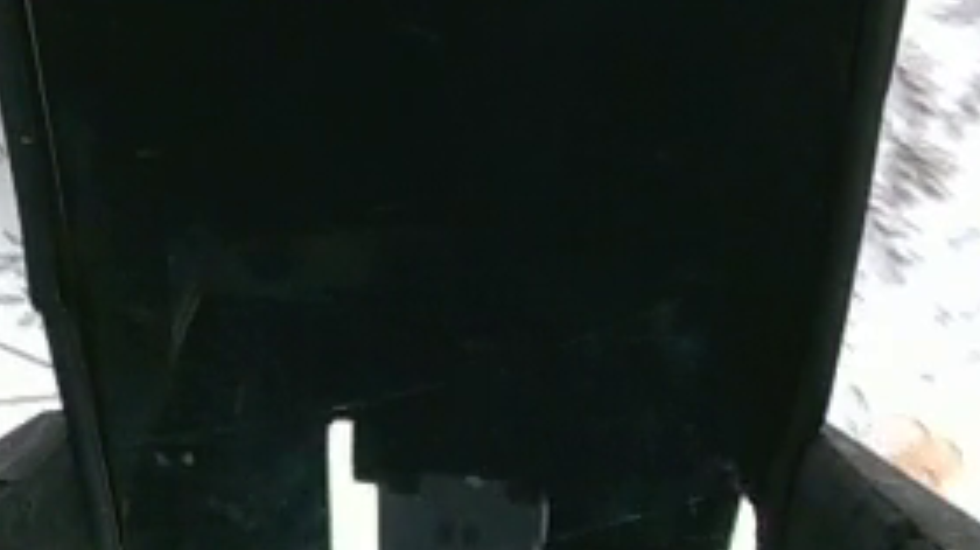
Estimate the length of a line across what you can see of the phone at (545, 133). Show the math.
Real size: about 7.6 cm
Edge pixels: (9, 127), (873, 137)
Size in pixels = sqrt((873 - 9)^2 + (137 - 127)^2) = 864 px
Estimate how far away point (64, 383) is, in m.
0.14
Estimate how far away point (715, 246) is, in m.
0.12
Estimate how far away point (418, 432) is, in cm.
13.5
